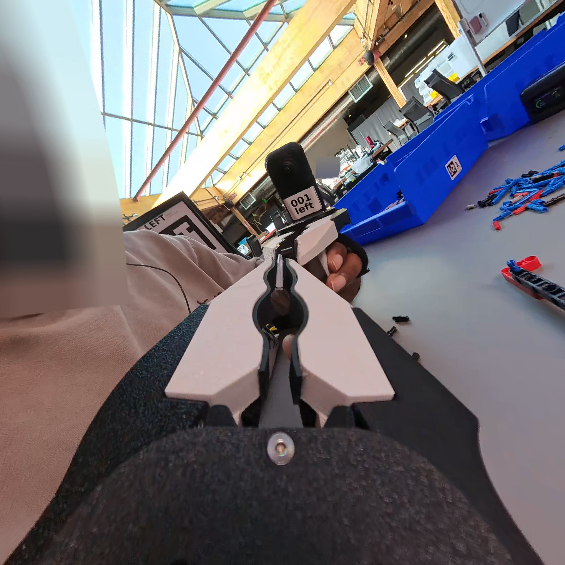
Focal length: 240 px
<question>Guess how far pixel 127,140 is from the lens. Measure in m.</question>
<answer>4.923</answer>
<question>Given the thin grey axle at 279,272 and pixel 390,330, return the one farther from the camera.</question>
<answer>pixel 390,330</answer>
<question>Guess how far pixel 517,360 is from the lens. Measure in m.</question>
<answer>0.140</answer>
<question>Is it the case that pixel 35,429 is closer to the camera than pixel 70,322?</question>
<answer>Yes.</answer>
<question>Could you estimate how far pixel 536,367 is from the camera in m?</question>
<answer>0.132</answer>
